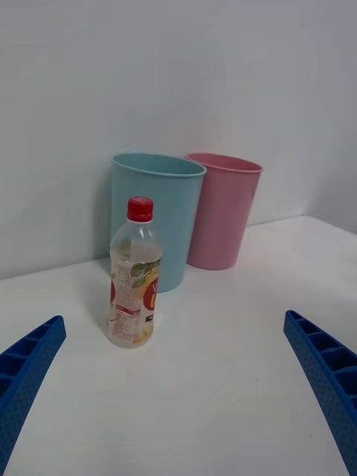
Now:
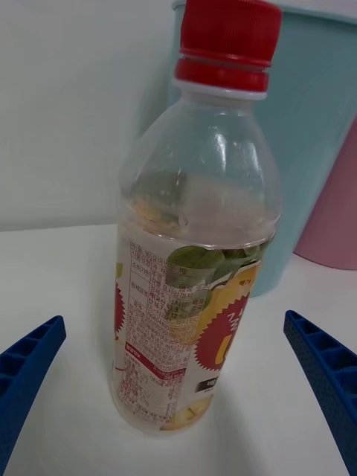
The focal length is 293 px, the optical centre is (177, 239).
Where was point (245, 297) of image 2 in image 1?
[156, 278]
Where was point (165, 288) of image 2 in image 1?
[131, 278]
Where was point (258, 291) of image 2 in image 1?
[170, 286]
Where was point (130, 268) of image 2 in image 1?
[118, 274]
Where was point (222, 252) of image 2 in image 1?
[146, 263]
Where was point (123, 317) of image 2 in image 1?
[115, 294]
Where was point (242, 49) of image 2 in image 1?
[144, 212]
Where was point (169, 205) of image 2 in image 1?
[129, 252]
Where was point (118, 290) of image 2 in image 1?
[113, 284]
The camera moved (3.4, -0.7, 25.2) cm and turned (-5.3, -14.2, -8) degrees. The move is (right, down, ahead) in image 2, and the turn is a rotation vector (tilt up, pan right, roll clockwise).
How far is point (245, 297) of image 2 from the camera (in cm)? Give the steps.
Same point in image 1: (156, 278)
Lens distortion: small
Without the rotation = (156, 278) rotated by (5.3, 14.2, 8) degrees = (225, 253)
Disparity in y = 253 - 297 = -44 px
Pixels from centre = 253 - 239 = 14 px
Depth = (focal length * move down - pixels from centre * move ahead) / disparity = (293 * (-0.7) - 14 * 25.2) / (-44) = (-205.1 - 352.8) / (-44) = -557.9 / (-44) = 12.7 cm
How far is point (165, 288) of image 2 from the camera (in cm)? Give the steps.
Same point in image 1: (131, 278)
Lens distortion: small
Without the rotation = (131, 278) rotated by (5.3, 14.2, 8) degrees = (201, 249)
Disparity in y = 249 - 288 = -39 px
Pixels from centre = 249 - 239 = 10 px
Depth = (focal length * move down - pixels from centre * move ahead) / disparity = (293 * (-0.7) - 10 * 25.2) / (-39) = (-205.1 - 252) / (-39) = -457.1 / (-39) = 11.7 cm
